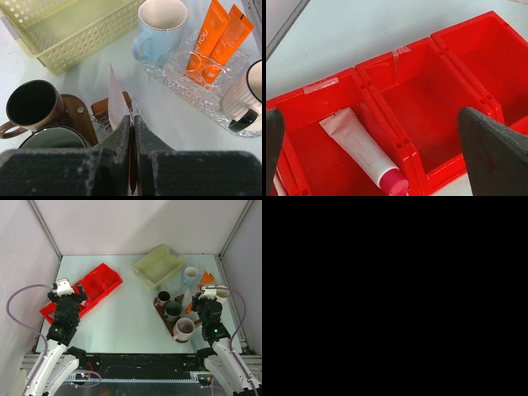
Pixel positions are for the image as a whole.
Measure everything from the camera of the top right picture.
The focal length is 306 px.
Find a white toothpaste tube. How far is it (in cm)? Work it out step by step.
Position in the image: (363, 151)
Edge pixels: (356, 163), (378, 145)
Span in the image = sqrt((378 - 356)^2 + (163 - 145)^2) = 28 px
Actual span ≈ 3.3 cm
Distance from the camera = focal length * actual span / span in the image = 306 * 3.3 / 28 = 36.1 cm
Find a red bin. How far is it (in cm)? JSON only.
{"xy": [495, 59], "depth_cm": 48.8}
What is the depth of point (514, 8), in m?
0.597
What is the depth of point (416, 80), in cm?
48.2
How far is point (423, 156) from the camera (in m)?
0.411
